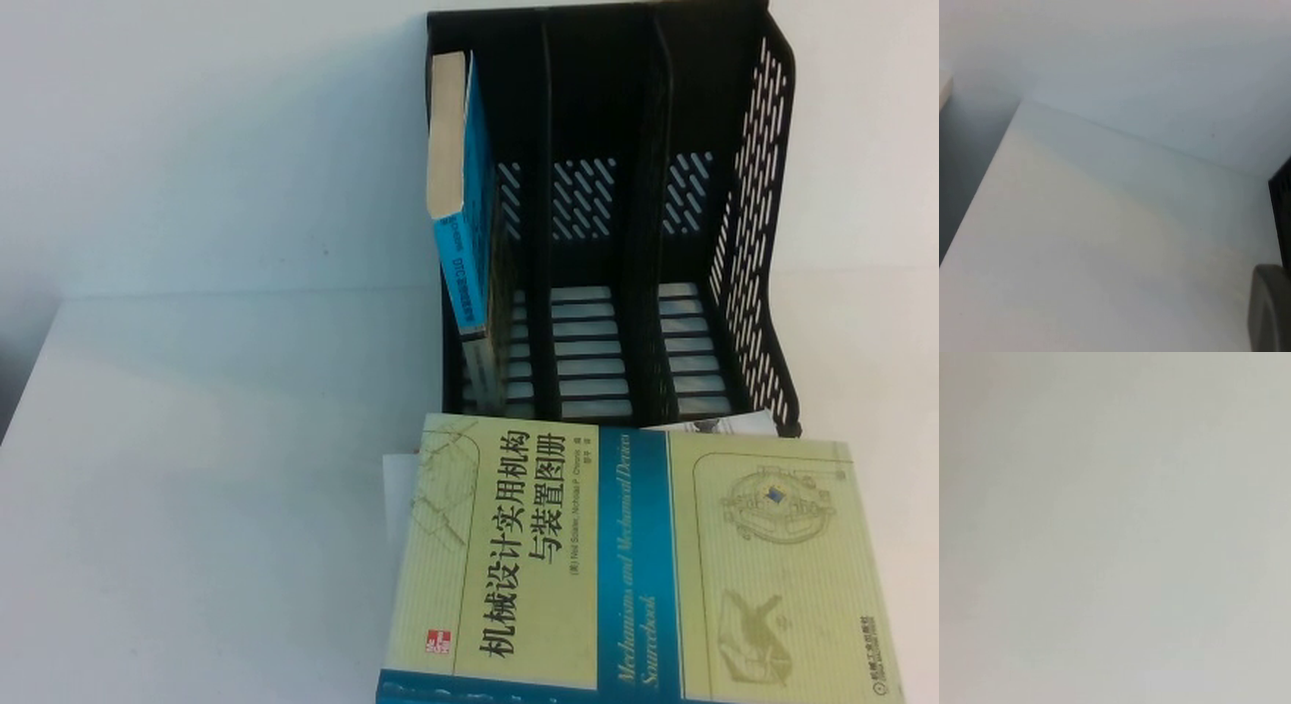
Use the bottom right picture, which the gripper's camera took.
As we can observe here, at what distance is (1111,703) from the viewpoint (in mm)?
369

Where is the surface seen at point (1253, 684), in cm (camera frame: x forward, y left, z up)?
(37.7, -6.2, -7.1)

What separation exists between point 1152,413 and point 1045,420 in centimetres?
5.6

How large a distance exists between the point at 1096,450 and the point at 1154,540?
57mm

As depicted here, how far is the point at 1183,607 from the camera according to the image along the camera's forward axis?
0.39 meters

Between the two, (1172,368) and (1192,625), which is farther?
(1172,368)

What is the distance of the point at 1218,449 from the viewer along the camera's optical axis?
1.380ft

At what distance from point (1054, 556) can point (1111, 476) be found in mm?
52

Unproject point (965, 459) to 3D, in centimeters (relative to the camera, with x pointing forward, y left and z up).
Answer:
(41.0, 7.5, 3.5)

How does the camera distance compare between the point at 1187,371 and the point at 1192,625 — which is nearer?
the point at 1192,625

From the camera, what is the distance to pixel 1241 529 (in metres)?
0.40

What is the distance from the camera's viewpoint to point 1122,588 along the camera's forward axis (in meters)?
0.39

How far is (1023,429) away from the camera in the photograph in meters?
0.42

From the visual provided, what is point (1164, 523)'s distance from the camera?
0.40 metres

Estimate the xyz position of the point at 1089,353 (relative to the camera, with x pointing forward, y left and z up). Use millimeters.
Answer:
(438, 13, 93)

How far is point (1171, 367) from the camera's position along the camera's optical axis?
438 millimetres

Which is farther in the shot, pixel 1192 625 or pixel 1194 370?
pixel 1194 370

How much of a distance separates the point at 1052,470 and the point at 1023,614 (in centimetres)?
7.6

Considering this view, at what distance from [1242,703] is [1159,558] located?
7.7 centimetres

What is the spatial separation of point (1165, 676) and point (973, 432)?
0.511ft

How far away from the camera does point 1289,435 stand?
42.6 cm
